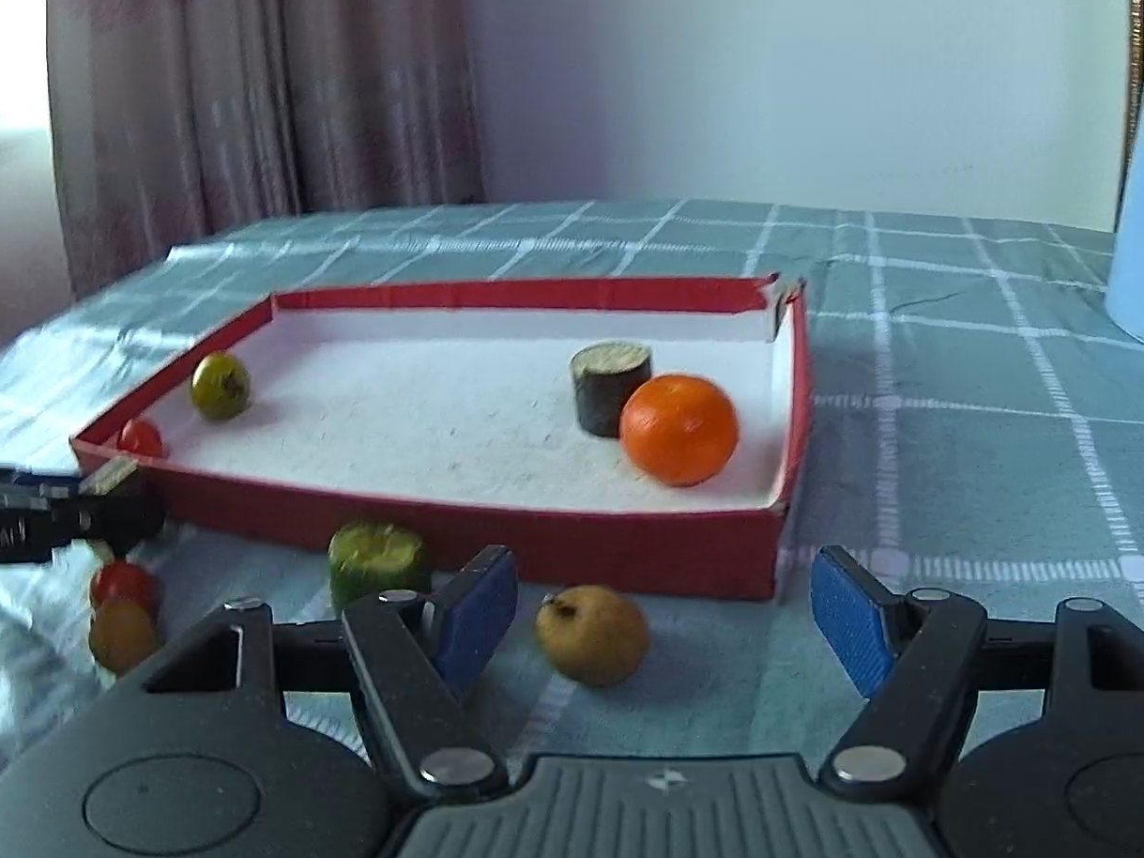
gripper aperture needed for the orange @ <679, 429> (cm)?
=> I'd estimate 4.2 centimeters.
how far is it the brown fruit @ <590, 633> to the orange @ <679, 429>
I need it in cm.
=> Looks like 9.1 centimeters.
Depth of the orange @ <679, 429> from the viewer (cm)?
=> The depth is 24.4 centimeters.
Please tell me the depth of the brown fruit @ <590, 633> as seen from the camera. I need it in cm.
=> Maybe 17.1 centimeters.
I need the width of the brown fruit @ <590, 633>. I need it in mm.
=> 30 millimeters or so.
